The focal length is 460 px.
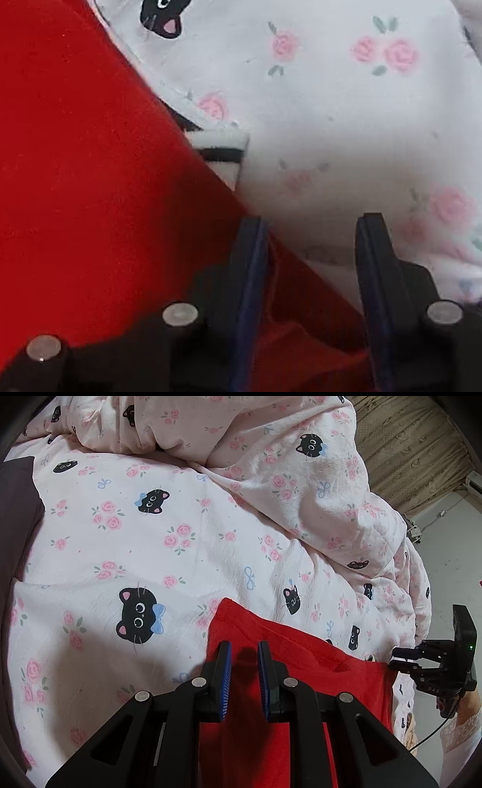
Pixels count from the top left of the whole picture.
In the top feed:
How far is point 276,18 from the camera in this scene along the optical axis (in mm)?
175

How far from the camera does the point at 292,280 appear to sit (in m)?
0.149

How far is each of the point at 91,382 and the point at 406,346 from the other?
2.22 inches

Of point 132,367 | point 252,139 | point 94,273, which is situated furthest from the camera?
point 252,139

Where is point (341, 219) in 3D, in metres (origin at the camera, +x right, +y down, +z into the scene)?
(0.036, 0.009, 0.163)

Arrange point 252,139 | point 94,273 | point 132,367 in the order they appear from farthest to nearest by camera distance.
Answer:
1. point 252,139
2. point 94,273
3. point 132,367

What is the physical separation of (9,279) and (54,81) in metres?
0.076

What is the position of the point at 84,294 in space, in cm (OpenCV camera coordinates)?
(-5.5, 3.5, 14.9)

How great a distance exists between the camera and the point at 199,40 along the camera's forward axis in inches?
7.36

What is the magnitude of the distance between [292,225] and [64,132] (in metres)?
0.091

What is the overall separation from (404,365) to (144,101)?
0.128 m

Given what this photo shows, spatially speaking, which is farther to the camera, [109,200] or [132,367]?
[109,200]

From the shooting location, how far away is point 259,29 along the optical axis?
0.178 meters

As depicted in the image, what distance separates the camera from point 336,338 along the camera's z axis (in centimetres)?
14.8

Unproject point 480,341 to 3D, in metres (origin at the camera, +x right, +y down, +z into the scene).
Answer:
(0.039, 0.027, 0.067)

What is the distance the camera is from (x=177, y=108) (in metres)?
0.177

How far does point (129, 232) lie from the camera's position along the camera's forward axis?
0.506 feet

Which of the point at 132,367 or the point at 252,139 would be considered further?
the point at 252,139

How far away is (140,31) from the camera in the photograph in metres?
0.193

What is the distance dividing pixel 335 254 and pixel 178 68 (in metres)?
0.101

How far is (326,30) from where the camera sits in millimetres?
167

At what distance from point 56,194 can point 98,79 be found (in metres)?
0.045

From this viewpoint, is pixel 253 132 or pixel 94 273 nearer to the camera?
pixel 94 273
